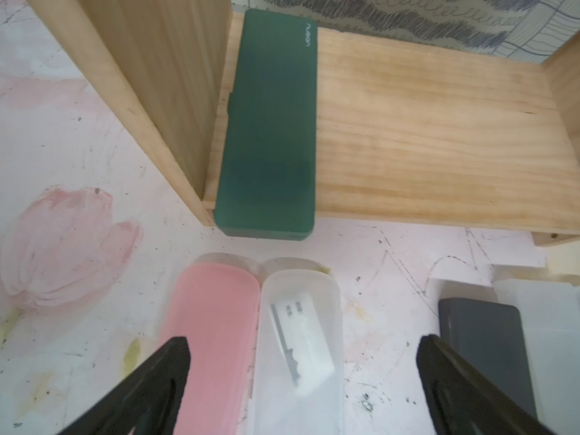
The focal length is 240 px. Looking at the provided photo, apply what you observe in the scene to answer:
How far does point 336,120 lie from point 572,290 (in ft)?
0.979

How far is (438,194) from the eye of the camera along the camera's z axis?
0.696 ft

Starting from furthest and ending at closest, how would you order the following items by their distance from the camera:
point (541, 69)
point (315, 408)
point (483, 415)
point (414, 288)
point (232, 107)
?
1. point (541, 69)
2. point (414, 288)
3. point (315, 408)
4. point (232, 107)
5. point (483, 415)

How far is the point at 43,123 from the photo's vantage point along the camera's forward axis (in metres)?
0.271

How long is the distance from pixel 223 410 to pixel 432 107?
317 millimetres

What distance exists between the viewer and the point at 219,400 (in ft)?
0.640

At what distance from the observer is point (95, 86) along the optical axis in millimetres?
91

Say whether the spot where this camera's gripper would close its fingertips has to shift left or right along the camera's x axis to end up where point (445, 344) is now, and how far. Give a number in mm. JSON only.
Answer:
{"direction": "right", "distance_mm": 50}

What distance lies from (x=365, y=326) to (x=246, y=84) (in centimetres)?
23.1

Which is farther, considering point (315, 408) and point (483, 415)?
point (315, 408)

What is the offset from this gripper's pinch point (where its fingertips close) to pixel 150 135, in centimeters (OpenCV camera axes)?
(-7.0, -8.4, 2.1)

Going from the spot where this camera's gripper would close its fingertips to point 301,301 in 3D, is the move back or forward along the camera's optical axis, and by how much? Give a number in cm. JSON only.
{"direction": "forward", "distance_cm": 12.7}

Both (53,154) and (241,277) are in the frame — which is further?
(53,154)

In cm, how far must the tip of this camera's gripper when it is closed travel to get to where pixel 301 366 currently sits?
13.2

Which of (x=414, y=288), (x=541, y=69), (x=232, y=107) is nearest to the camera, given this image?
(x=232, y=107)

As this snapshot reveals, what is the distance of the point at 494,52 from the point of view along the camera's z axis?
39.1 centimetres

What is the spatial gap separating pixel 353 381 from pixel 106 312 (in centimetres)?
22.4

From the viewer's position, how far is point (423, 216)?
205 millimetres

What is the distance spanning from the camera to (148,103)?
105mm

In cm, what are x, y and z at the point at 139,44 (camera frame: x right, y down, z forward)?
(-5.8, -6.3, 9.7)

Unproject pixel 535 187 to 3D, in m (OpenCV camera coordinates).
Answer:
(0.241, -0.027, 0.224)

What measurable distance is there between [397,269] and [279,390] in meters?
0.157

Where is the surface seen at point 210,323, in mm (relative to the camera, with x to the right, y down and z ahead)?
(-66, 83, 211)

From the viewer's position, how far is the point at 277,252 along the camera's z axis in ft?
0.823

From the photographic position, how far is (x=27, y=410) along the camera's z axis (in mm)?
199

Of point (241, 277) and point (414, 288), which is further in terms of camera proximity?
point (414, 288)

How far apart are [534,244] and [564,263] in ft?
0.134
